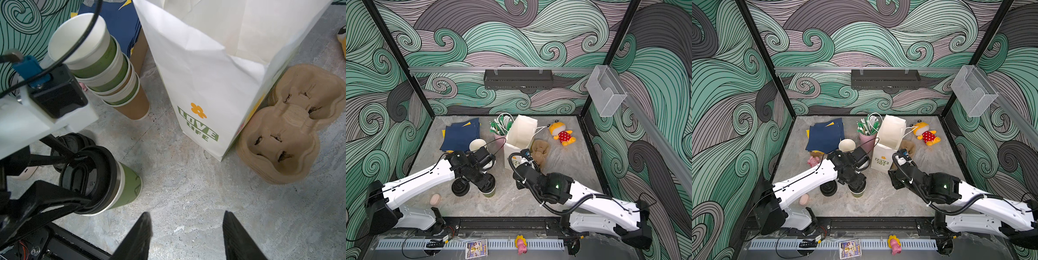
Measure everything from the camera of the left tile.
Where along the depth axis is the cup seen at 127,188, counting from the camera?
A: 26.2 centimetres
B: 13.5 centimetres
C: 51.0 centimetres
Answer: A
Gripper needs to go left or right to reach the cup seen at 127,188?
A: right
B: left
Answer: B
